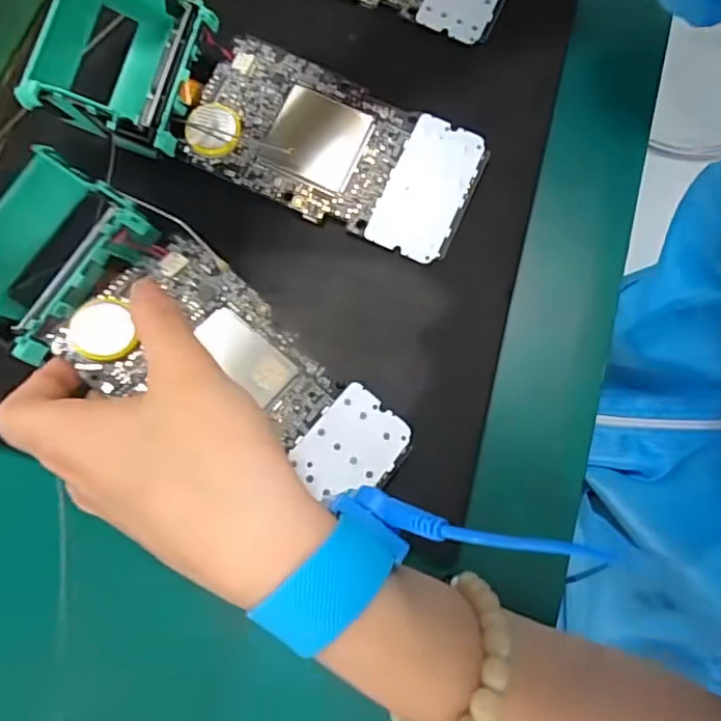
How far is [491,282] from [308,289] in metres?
0.081

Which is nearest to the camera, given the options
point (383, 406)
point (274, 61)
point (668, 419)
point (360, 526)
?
point (360, 526)

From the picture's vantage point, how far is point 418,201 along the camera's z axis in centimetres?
25.8

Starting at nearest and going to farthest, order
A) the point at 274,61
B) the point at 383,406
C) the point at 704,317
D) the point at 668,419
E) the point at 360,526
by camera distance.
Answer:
the point at 360,526 < the point at 383,406 < the point at 274,61 < the point at 704,317 < the point at 668,419

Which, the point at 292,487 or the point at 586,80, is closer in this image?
the point at 292,487

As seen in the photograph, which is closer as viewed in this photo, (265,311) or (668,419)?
(265,311)

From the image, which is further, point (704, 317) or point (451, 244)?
point (704, 317)

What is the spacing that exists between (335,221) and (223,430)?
4.85 inches

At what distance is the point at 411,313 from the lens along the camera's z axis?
25.1 centimetres

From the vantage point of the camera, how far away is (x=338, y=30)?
0.282 metres

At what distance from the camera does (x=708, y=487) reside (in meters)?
0.305

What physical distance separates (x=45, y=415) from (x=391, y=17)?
23.6 cm

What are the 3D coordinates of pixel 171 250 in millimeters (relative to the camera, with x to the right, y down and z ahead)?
(-75, -45, 241)

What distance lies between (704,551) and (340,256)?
0.702ft

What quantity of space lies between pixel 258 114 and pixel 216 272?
80 mm

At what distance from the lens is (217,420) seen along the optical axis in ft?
0.571

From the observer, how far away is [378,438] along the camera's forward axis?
23.7 centimetres

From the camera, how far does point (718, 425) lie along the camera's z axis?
344mm

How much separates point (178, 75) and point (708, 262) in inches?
11.10

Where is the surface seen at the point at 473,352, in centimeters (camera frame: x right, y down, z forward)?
(4.9, -0.4, 24.9)

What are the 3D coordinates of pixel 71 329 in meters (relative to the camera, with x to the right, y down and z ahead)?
(-0.106, -0.012, 0.226)

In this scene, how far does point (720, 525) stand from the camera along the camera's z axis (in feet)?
0.904

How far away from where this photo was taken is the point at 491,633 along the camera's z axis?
0.174 meters
